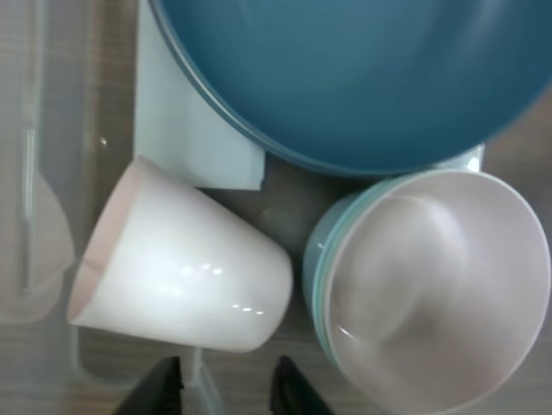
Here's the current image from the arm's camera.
How does the arm need to move the fingertips, in the gripper frame, to reach the blue bowl near (x=369, y=72)? Answer: Right: 73 mm, up: 42 mm, forward: 169 mm.
sideways move needed to align with the white cup near (x=182, y=283)? Answer: Left: 18 mm.
How far apart are the fingertips and the container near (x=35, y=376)? Answer: 185 mm.
At what distance from the camera does the white cup near (x=182, y=283) appear? Answer: 176 mm.
